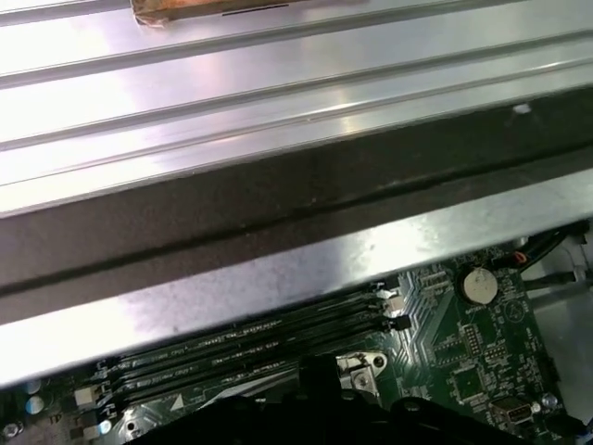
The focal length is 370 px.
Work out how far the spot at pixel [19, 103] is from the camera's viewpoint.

Approx. 21.0 centimetres.

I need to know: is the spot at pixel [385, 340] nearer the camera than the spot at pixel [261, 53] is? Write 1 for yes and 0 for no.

1

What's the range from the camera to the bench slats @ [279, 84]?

Approx. 23.2 centimetres.

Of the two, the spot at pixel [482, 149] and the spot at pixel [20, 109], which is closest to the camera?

The spot at pixel [482, 149].

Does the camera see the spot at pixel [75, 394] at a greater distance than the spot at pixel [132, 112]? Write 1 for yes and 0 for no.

0

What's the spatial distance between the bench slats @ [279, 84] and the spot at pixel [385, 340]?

Approx. 16.5 centimetres.

